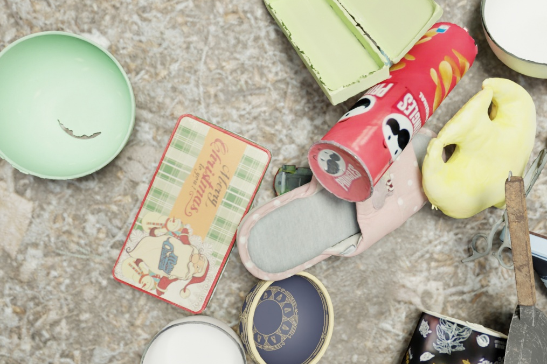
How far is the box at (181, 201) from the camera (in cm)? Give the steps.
Opposite edges: (229, 131), (157, 298)
Real span across the view: about 20.6 cm
Span in the image = sqrt((229 - 157)^2 + (298 - 131)^2) = 182 px
Focal length: about 490 px
Depth = focal length * real span / span in the image = 490 * 20.6 / 182 = 55.5 cm
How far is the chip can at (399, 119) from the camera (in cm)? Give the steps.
Opposite edges: (473, 38), (324, 187)
Real span across the view: about 21.9 cm
Span in the image = sqrt((473 - 324)^2 + (187 - 38)^2) = 211 px
Depth = focal length * real span / span in the image = 490 * 21.9 / 211 = 50.9 cm
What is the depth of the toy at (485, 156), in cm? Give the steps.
Opposite edges: (521, 86), (442, 212)
Real span across the view: about 17.0 cm
Span in the image = sqrt((521 - 442)^2 + (212 - 86)^2) = 149 px
Depth = focal length * real span / span in the image = 490 * 17.0 / 149 = 55.9 cm
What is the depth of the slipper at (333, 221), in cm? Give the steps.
Opposite edges: (239, 257), (421, 178)
Real span across the view: about 21.6 cm
Span in the image = sqrt((421 - 239)^2 + (257 - 178)^2) = 198 px
Depth = focal length * real span / span in the image = 490 * 21.6 / 198 = 53.5 cm
